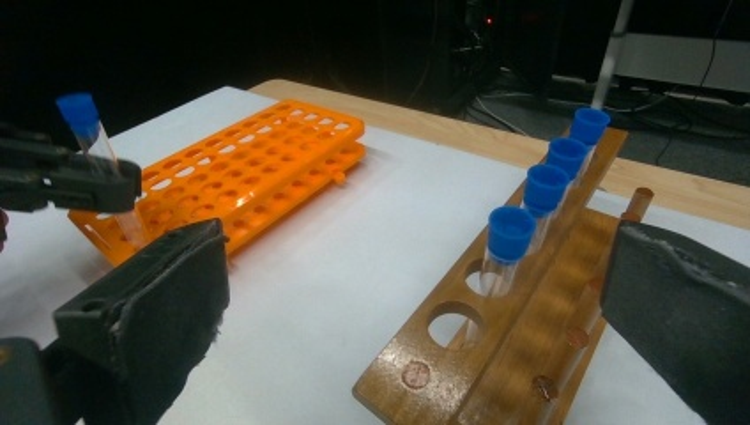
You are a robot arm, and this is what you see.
**Question:** Would you mind estimating how wide the blue cap at (512, 231) is?
**Answer:** roughly 15 mm

**Question:** Depth-wise, the orange rack at (246, 172) or the blue cap at (512, 231): which comes first?
**Answer:** the blue cap

